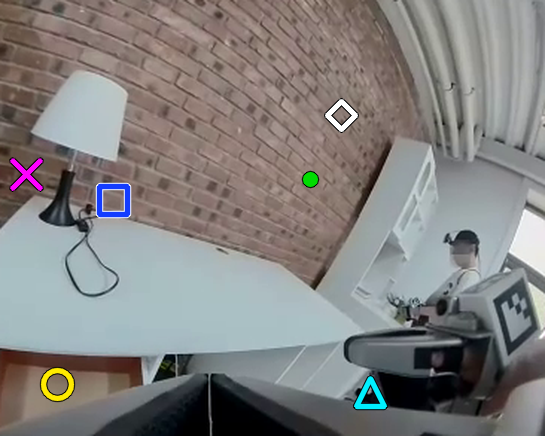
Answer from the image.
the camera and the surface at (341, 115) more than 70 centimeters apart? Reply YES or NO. YES
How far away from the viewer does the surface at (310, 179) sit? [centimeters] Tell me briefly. Its depth is about 130.5 centimeters.
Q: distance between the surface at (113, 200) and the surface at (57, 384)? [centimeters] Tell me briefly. I'd say 60.6 centimeters.
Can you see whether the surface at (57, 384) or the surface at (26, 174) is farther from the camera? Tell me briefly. I'd go with the surface at (26, 174).
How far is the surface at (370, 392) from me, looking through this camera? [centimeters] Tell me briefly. Roughly 169.0 centimeters.
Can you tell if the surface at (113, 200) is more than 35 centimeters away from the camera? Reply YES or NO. YES
